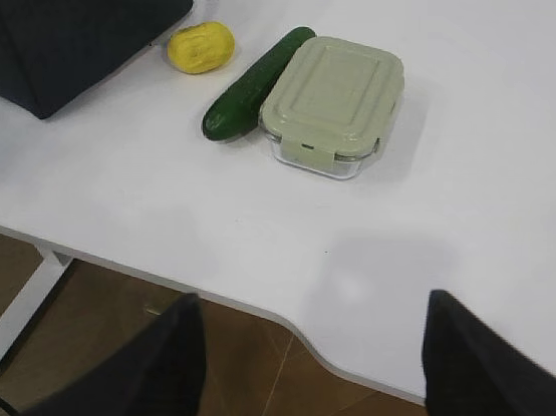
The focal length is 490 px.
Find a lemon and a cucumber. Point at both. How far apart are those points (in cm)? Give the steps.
Lemon: at (200, 47), depth ≈ 49.1 cm
Cucumber: at (256, 83), depth ≈ 46.0 cm
Offset across the image ≈ 7.4 cm
Depth offset = 49.1 − 46.0 = 3.1 cm
Straight-line distance = √(offset across the image² + depth offset²) = √(7.4² + 3.1²) = 8.0 cm
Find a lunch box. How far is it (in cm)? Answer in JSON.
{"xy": [333, 95], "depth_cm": 41.9}
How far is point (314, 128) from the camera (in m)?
0.396
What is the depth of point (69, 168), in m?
0.437
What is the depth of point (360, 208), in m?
0.424
